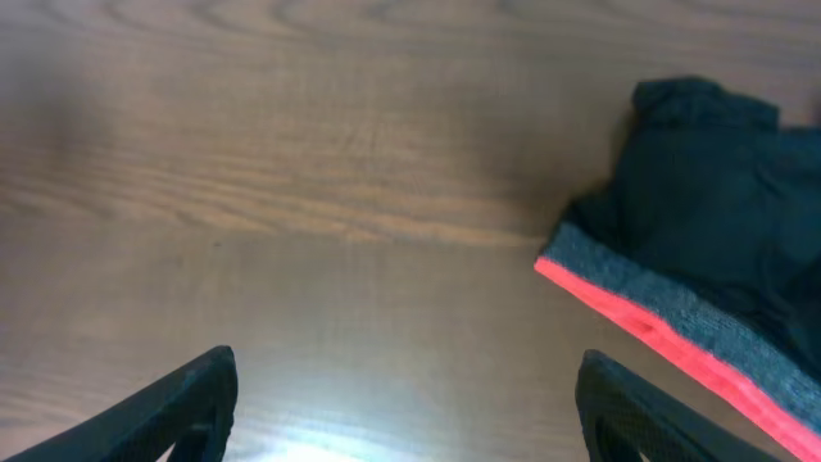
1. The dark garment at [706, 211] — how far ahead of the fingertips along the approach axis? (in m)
0.220m in the pointing direction.
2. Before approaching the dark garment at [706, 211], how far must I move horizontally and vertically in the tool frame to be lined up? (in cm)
You'd move 22.6cm right and 4.6cm down.
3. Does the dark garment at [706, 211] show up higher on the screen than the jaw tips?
Yes.
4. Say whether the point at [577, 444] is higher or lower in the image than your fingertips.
The point at [577, 444] is lower in the image.
